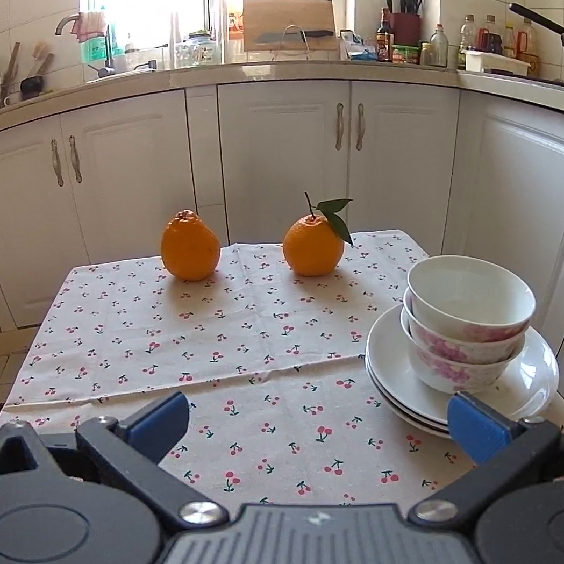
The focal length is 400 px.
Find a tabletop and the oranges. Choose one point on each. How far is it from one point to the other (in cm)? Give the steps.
Tabletop: pixel (236, 326), depth ~ 45.0 cm
Oranges: pixel (190, 252), depth ~ 49.8 cm
Difference across the image ~ 11.7 cm
Depth difference = 49.8 - 45.0 = 4.8 cm
Straight-line distance = sqrt(difference across the image**2 + depth difference**2) = sqrt(11.7**2 + 4.8**2) = 12.6 cm
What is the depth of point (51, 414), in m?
0.318
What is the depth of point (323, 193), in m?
1.209
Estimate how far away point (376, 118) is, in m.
1.112
